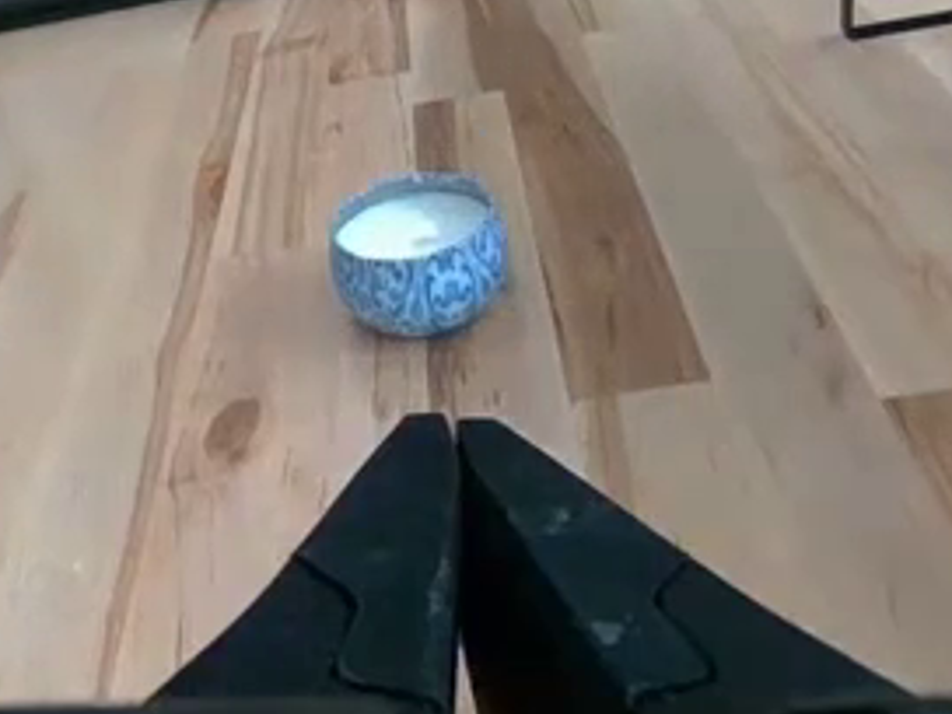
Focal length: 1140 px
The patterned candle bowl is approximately 6.0 cm in width.
